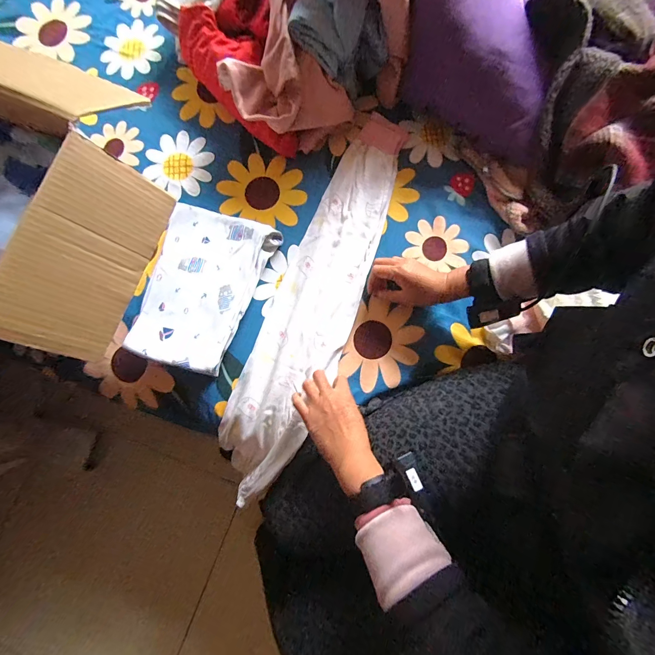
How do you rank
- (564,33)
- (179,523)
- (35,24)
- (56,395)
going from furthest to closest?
1. (179,523)
2. (56,395)
3. (35,24)
4. (564,33)

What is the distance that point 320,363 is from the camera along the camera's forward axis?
530mm

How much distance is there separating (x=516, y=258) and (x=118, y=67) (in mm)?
819

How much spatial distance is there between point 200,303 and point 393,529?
0.41 m

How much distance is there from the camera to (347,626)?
448 mm

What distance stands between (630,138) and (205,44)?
669mm

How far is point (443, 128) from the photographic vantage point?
0.59m

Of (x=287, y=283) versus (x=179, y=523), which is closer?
(x=287, y=283)

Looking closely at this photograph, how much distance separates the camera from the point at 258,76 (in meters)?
0.52

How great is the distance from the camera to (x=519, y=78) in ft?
1.61

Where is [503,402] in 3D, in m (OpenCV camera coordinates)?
(0.224, 0.095, 0.425)

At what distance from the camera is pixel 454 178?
58.7 cm

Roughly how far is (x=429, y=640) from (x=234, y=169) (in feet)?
2.27

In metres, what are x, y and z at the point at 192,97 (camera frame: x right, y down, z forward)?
(-0.255, -0.434, 0.632)

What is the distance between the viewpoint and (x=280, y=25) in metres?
0.49

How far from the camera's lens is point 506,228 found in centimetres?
56.4

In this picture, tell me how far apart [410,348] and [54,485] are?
1049 mm

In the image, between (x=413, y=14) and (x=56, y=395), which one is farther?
(x=56, y=395)

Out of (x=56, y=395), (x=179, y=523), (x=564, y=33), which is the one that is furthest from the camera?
(x=179, y=523)

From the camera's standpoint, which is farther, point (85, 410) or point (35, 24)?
point (85, 410)

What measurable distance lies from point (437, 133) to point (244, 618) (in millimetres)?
1547

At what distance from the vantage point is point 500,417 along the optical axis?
0.42 metres

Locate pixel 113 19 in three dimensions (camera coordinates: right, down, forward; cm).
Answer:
(-43.5, -62.7, 68.2)
